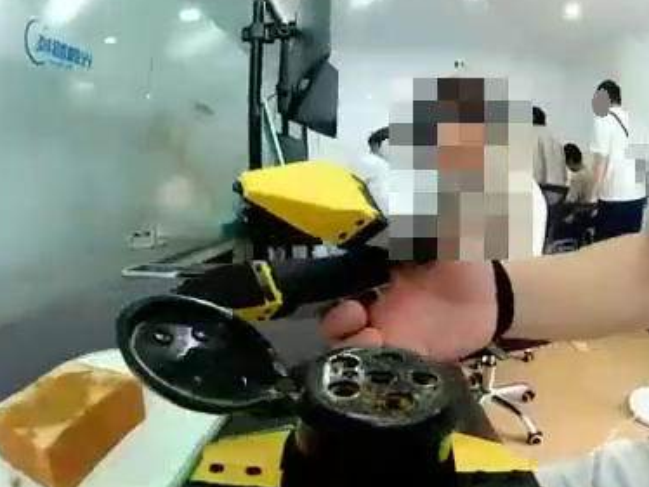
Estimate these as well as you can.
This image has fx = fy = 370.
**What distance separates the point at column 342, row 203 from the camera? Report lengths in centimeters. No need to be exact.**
15

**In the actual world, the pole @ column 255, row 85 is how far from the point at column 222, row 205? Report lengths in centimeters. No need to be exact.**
82

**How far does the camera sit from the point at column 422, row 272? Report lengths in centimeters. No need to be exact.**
22

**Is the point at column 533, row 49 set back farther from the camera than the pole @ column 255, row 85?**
yep

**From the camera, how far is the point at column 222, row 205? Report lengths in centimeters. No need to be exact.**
165

